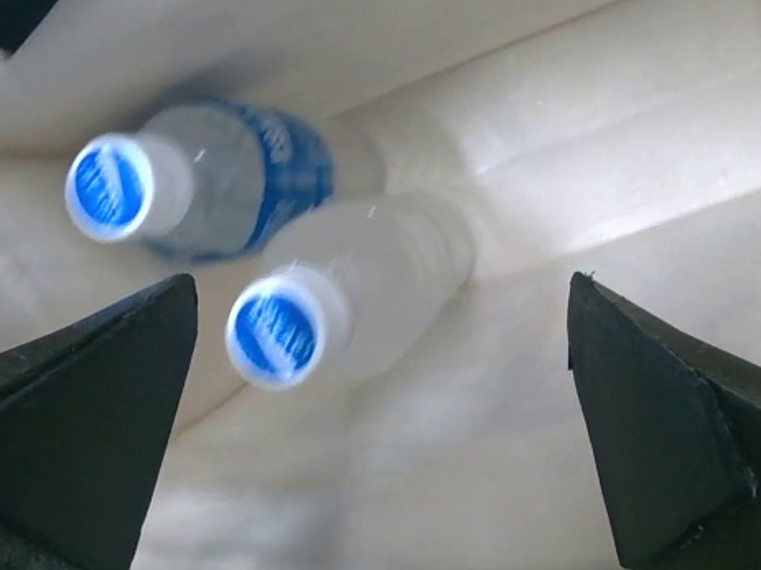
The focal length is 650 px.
(1) I'm about to grab the Pocari Sweat bottle cap seen at [292, 318]. How wide is it?
Solution: 0.036 meters.
(2) How far are the Pocari Sweat bottle cap seen at [292, 318] and the blue-capped bottle seen at [211, 178] from each other?
Solution: 0.065 meters.
